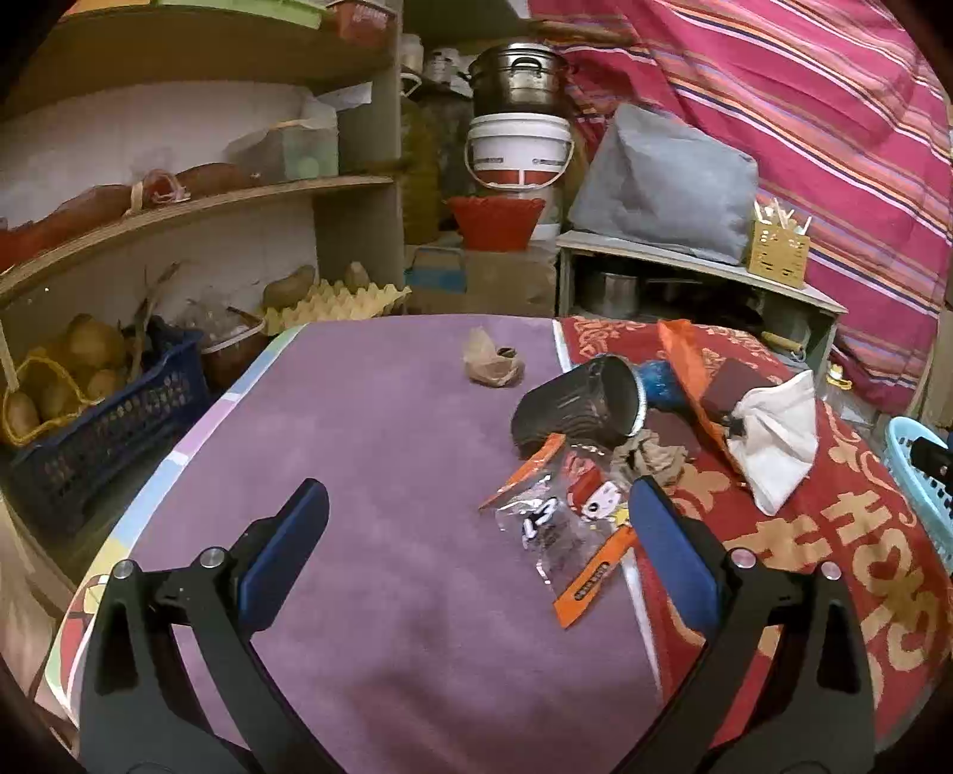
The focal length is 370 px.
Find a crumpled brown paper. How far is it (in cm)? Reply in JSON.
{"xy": [491, 360], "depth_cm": 33.5}
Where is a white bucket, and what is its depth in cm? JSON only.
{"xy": [518, 149], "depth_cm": 84.4}
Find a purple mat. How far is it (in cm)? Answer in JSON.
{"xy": [357, 452], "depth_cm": 26.7}
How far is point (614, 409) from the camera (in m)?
0.219
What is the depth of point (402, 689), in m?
0.119
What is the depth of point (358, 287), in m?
0.794
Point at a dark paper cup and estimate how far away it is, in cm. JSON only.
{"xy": [581, 408], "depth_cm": 22.3}
